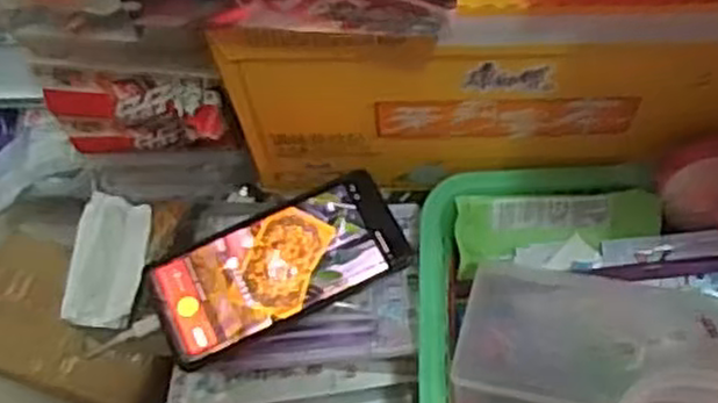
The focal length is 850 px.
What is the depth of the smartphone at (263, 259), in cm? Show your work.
Edge pixels: (159, 324), (393, 214)
Physical size parallel to the image plane ≈ 17.2 cm
Size in the image = √((393 − 159)² + (324 − 214)²) = 259 px
Depth = focal length × physical size / size in the image = 850 × 17.2 / 259 = 56.4 cm
